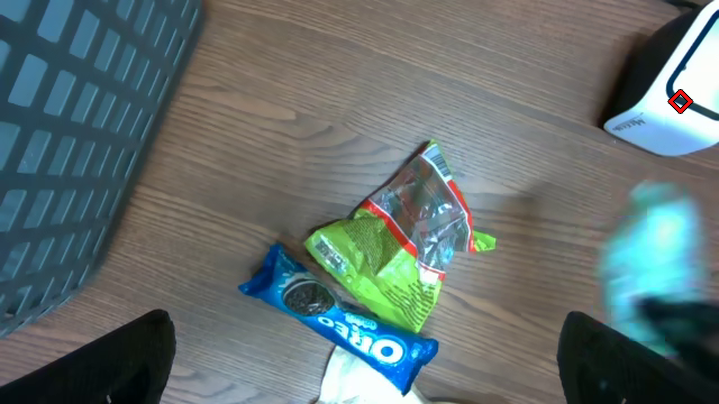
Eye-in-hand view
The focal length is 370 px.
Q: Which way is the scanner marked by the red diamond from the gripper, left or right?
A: right
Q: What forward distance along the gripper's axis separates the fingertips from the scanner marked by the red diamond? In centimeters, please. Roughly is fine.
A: approx. 27cm
